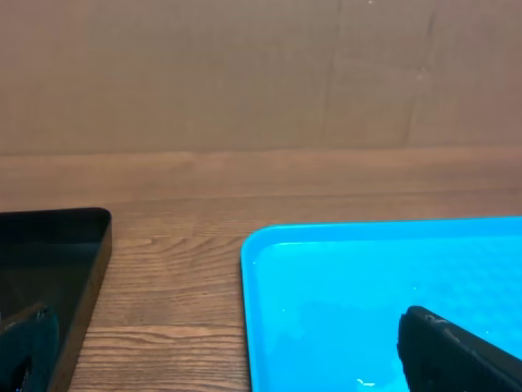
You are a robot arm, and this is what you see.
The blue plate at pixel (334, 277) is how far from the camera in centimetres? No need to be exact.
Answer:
34 centimeters
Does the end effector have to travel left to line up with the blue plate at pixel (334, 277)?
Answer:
no
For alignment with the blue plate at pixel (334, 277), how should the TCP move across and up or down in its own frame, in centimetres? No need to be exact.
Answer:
right 10 centimeters; down 15 centimeters
